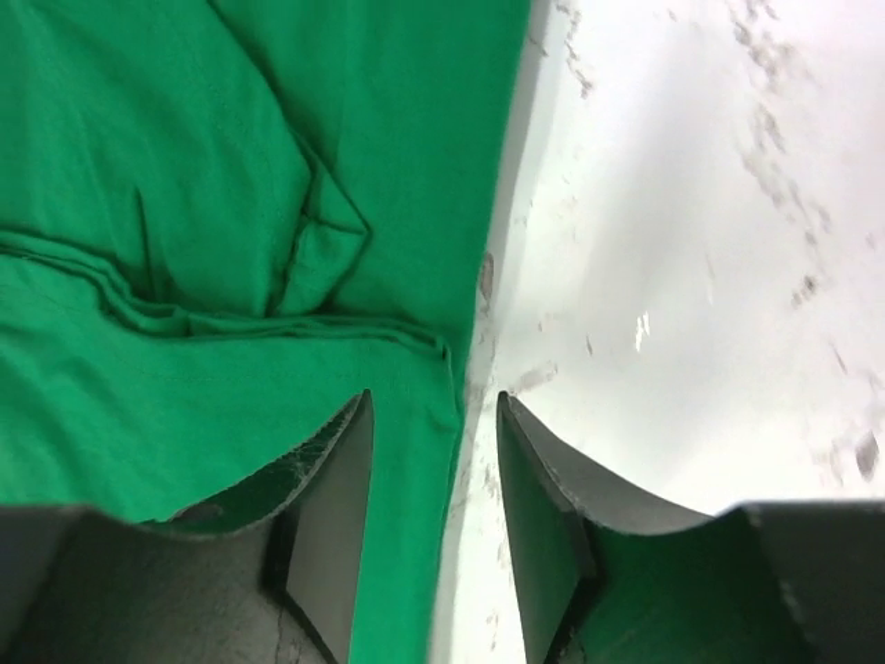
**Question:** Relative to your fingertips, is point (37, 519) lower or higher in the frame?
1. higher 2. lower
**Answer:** 2. lower

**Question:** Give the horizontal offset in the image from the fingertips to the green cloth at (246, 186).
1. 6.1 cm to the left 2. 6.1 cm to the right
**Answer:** 1. 6.1 cm to the left

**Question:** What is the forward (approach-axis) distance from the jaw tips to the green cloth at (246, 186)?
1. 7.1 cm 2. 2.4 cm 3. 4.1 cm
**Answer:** 1. 7.1 cm

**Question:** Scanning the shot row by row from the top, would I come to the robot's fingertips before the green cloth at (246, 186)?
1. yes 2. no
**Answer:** 2. no

